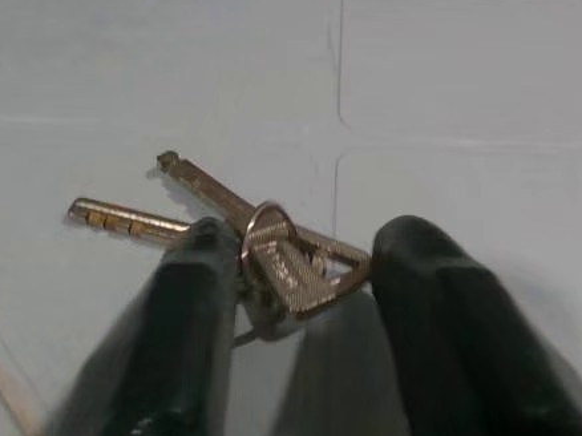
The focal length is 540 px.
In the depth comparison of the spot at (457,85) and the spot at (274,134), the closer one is the spot at (274,134).
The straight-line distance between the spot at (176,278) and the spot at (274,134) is 0.074m.
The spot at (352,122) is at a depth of 0.157m.
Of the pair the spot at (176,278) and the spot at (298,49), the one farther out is the spot at (298,49).
